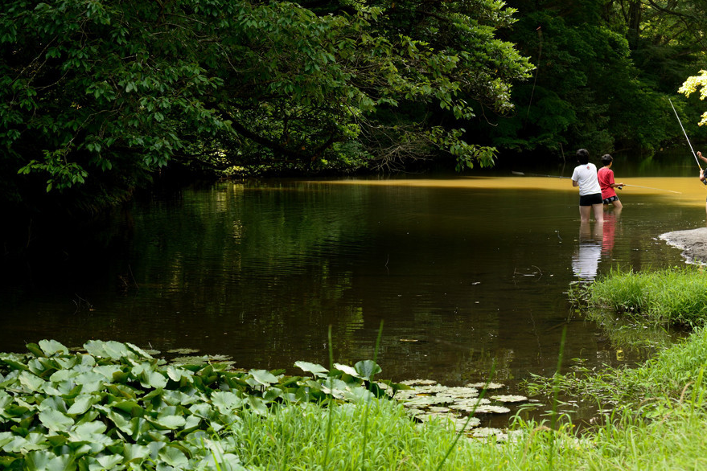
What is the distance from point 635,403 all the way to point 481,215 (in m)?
14.4

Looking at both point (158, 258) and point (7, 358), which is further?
point (158, 258)

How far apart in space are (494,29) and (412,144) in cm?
569

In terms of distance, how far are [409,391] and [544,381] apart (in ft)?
3.84

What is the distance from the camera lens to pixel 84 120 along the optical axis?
9.90 meters

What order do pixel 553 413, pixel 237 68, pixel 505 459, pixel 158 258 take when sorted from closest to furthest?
pixel 553 413 < pixel 505 459 < pixel 237 68 < pixel 158 258

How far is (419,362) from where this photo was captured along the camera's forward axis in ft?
23.1

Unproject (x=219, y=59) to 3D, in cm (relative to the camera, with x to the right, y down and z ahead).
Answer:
(-187, -247, 1082)

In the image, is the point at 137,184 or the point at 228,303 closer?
the point at 228,303

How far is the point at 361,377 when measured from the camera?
5.47 m

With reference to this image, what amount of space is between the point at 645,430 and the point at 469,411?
150cm

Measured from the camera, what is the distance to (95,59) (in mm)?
9427

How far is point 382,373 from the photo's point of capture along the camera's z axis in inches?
263

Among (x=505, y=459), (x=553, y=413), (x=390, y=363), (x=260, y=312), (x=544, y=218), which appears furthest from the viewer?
(x=544, y=218)

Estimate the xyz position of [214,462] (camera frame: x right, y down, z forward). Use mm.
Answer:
(-720, 1175, 3988)

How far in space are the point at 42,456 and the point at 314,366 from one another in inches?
79.8

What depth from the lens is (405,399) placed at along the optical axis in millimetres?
5789

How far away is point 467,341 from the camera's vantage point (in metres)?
7.74

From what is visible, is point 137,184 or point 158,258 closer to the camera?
point 158,258

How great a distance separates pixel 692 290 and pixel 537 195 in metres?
17.0

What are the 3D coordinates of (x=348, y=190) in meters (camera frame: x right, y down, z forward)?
(-0.18, -1.64, 28.41)

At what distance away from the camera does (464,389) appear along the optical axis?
6.13 metres

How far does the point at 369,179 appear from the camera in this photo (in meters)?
34.9
